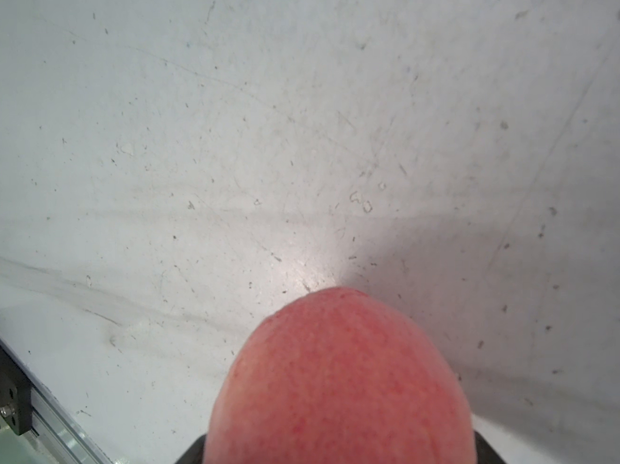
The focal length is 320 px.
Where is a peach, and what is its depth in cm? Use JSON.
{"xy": [319, 449], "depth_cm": 6.1}
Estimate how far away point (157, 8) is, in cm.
12.7
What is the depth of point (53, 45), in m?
0.164
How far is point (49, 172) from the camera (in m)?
0.191
